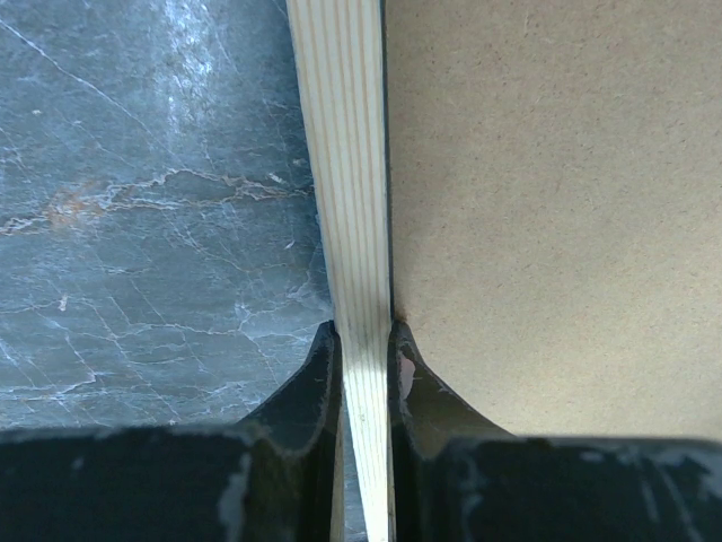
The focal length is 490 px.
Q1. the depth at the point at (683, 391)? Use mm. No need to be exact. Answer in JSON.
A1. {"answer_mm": 194}

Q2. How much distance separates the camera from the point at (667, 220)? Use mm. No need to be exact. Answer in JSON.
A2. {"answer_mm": 132}

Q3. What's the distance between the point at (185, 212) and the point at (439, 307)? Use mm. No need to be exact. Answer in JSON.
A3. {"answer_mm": 79}

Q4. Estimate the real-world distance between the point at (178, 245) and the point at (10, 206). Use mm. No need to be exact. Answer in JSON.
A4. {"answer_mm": 40}

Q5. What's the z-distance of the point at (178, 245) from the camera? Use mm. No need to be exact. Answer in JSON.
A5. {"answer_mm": 133}

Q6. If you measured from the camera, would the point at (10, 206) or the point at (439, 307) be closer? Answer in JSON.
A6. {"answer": "point at (10, 206)"}

